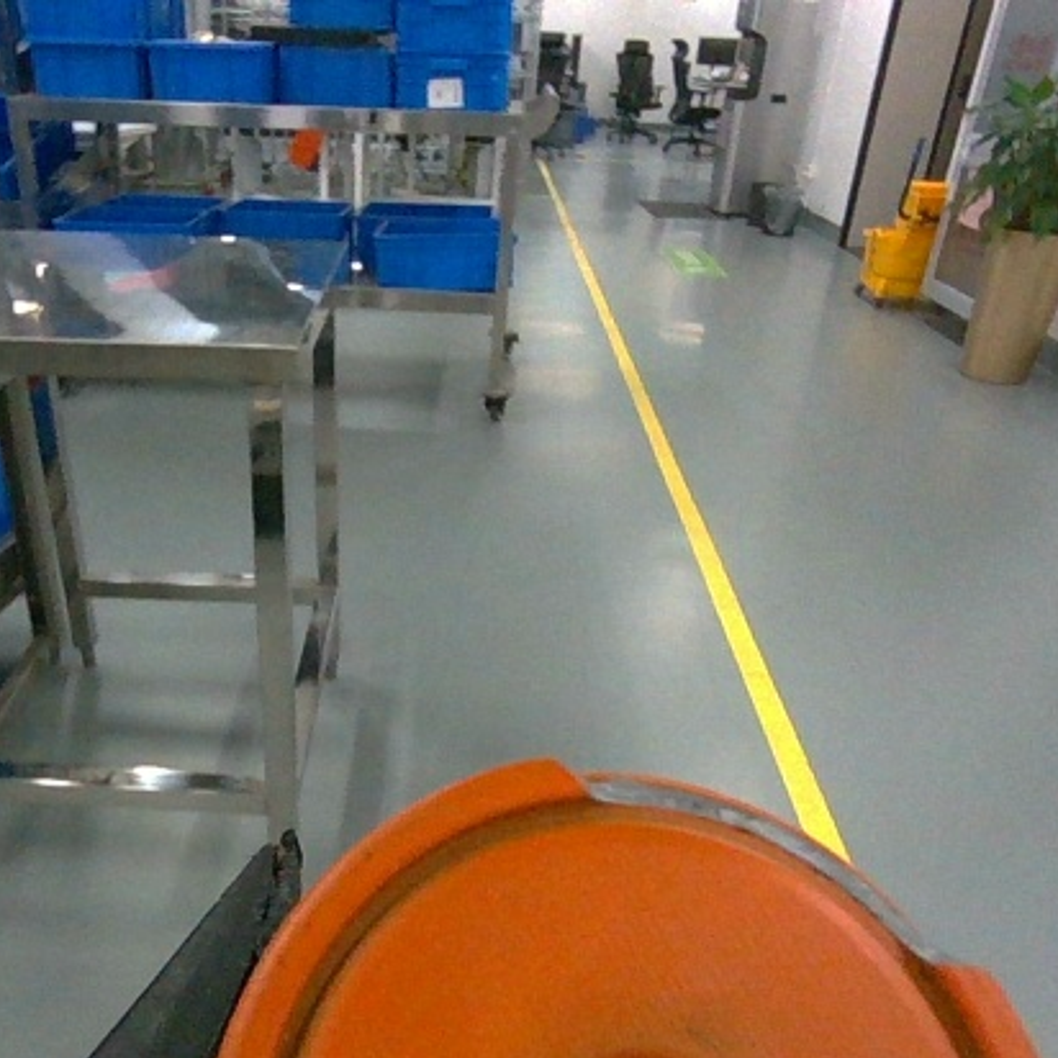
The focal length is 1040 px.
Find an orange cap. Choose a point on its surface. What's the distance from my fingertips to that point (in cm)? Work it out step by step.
Where the fingertips would meet: at (495, 873), depth ~ 10.1 cm
Orange cap: at (630, 1031), depth ~ 6.9 cm
Forward = object depth - fingertip depth = 6.9 - 10.1 = -3.2 cm
Right of the fingertips ~ 0.6 cm
Down from the fingertips ~ 0.3 cm
Total distance = sqrt(forward**2 + right**2 + down**2) = sqrt((-3.2)**2 + 0.6**2 + 0.3**2) = 3.3 cm
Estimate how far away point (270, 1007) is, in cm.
6.9
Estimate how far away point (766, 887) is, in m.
0.072
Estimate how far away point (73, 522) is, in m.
1.844
